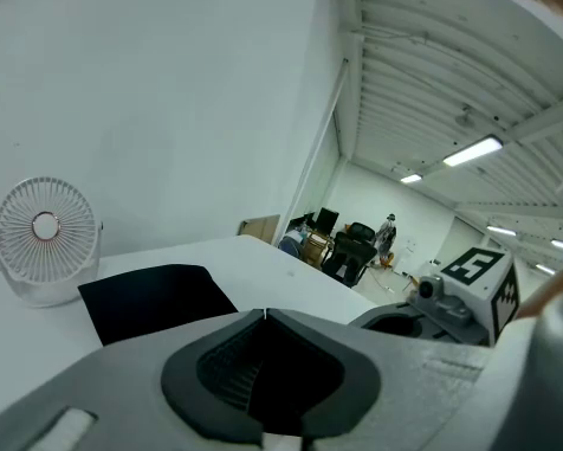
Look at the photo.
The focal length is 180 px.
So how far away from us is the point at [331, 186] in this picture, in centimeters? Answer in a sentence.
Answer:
The point at [331, 186] lies at roughly 462 centimeters from the camera.
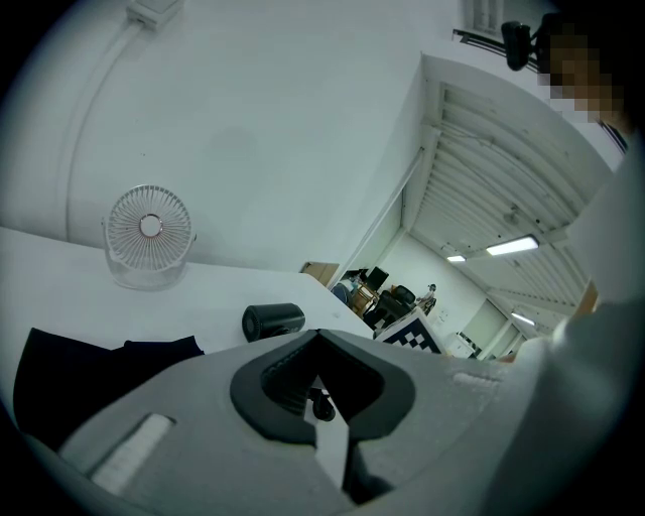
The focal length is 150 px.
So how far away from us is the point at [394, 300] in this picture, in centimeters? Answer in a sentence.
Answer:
The point at [394, 300] lies at roughly 185 centimeters from the camera.
